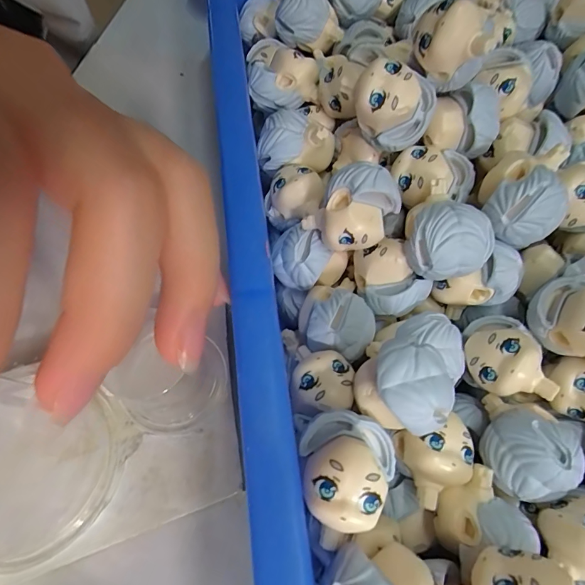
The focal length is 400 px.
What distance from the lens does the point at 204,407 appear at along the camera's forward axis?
0.143m

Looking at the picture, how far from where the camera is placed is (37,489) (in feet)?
0.432

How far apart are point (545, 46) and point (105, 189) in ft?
0.560

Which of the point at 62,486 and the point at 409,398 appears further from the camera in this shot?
the point at 62,486

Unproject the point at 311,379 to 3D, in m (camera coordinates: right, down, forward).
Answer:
(0.005, 0.025, 0.112)

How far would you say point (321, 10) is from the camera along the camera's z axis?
16.7 centimetres

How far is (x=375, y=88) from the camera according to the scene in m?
0.117

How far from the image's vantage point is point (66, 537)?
12.6cm

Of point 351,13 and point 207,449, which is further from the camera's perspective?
point 351,13

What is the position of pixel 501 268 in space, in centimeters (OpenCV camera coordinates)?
(6.5, -0.7, 12.3)

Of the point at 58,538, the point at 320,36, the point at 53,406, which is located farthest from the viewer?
the point at 320,36

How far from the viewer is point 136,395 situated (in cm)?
14.5

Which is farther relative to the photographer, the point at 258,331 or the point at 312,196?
the point at 312,196

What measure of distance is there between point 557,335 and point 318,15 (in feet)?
0.507

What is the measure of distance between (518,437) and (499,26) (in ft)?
0.561

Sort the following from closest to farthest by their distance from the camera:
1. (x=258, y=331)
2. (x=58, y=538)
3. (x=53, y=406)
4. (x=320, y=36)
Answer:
1. (x=53, y=406)
2. (x=258, y=331)
3. (x=58, y=538)
4. (x=320, y=36)

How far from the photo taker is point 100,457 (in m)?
0.136

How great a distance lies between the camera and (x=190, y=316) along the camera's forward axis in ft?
0.292

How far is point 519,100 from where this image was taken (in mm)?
139

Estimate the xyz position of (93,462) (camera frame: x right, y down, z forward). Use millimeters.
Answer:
(-68, 58, 135)

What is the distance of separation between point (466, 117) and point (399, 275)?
0.057m

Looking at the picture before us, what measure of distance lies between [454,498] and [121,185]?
11.2 cm

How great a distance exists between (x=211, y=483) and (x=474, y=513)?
8.1cm
